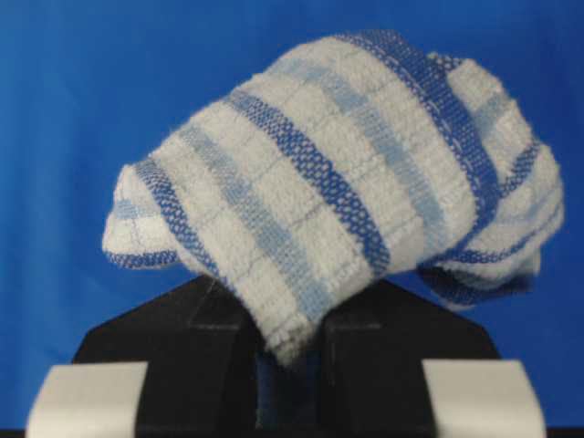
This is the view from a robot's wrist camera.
1. The spot at pixel 80,67 vs the spot at pixel 496,310: is the first one farther from the camera? True or false?
True
2. From the viewpoint of this shot, is the spot at pixel 126,299 under 400 mm away? True or false?
True
3. i need the depth for the spot at pixel 74,269
290 mm
4. Can you measure the spot at pixel 74,269 to the spot at pixel 479,34?
255 mm
5. distance camera the spot at pixel 36,272
291 mm
6. What distance separates the spot at pixel 127,69 from the camera?
333 mm
7. At what distance from the camera does the spot at pixel 479,34 appear?
337 mm
8. Report the point-to-point distance between the spot at pixel 127,69 and the spot at pixel 126,299.
133 mm
